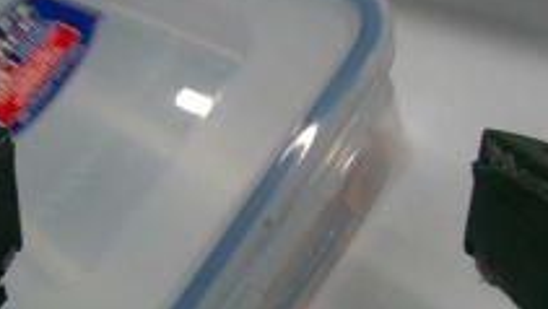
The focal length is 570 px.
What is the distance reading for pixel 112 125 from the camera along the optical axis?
0.140m

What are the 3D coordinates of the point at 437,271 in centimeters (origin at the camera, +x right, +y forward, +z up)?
(4.6, 17.1, -3.3)

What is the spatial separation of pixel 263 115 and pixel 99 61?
0.181 ft

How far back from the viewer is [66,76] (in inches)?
6.05

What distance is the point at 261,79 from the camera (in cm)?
13.2

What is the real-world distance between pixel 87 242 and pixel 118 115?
0.110 feet

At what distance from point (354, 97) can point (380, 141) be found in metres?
0.073

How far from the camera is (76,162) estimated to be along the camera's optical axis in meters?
0.139

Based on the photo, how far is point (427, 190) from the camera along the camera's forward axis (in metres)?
0.182

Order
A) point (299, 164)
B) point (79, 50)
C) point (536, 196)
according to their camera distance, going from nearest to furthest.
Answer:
point (536, 196), point (299, 164), point (79, 50)

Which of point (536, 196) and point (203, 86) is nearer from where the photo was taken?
point (536, 196)

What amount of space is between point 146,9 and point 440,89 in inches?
3.95

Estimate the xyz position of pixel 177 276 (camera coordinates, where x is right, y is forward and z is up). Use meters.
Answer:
(-0.020, 0.118, -0.026)

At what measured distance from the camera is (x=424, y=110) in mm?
193

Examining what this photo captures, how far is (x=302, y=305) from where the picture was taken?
17.9 cm

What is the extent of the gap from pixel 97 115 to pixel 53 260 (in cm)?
3.9

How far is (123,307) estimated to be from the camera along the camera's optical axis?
0.390 ft

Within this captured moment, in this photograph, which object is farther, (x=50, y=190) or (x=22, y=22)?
(x=22, y=22)

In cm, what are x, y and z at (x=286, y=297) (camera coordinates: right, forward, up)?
(0.3, 18.0, -4.4)

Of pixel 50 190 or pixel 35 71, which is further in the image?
pixel 35 71

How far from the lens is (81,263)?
0.127 metres

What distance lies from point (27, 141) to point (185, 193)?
2.15 inches

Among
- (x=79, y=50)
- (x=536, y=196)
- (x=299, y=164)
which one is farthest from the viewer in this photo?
(x=79, y=50)
